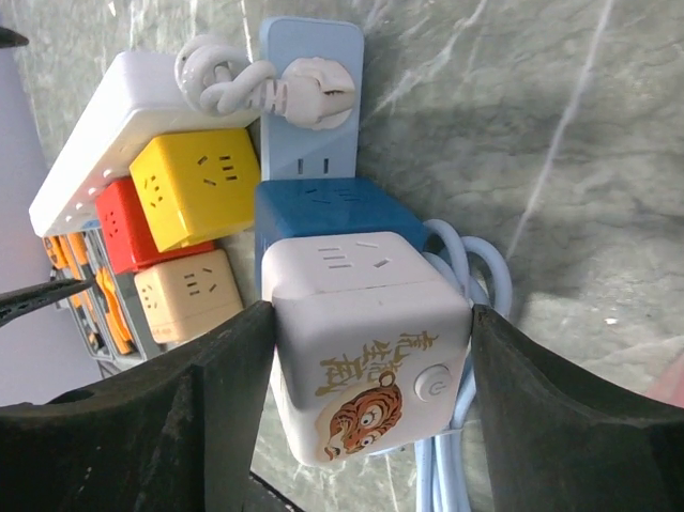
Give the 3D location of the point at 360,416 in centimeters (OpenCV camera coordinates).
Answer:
(0.6, 4.9, 14.3)

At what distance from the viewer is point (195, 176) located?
266mm

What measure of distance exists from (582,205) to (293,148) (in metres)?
0.128

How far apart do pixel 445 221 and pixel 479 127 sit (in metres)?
0.047

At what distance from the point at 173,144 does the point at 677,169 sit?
238mm

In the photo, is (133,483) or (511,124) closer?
(133,483)

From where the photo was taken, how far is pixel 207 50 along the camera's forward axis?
19.3 cm

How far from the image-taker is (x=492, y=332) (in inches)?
4.38

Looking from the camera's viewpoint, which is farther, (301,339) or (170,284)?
(170,284)

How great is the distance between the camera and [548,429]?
0.070 meters

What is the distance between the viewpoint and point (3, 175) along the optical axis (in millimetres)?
664

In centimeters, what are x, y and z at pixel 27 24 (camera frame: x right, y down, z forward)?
(-34.9, -25.9, 55.1)

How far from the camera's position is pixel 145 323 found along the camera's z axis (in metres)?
0.535

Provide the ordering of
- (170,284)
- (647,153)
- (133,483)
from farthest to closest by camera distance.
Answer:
1. (170,284)
2. (647,153)
3. (133,483)

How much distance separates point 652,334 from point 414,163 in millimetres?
124

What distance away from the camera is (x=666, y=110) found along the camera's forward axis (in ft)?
0.458

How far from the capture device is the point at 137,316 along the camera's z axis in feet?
1.745

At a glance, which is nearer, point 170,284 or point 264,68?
point 264,68

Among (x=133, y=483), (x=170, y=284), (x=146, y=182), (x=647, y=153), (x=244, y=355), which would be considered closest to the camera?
(x=133, y=483)

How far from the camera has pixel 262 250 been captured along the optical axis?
211 mm

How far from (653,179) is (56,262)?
0.733 metres

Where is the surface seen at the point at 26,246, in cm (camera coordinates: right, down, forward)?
(-43.9, -1.4, 69.3)

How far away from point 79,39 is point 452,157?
42.2cm
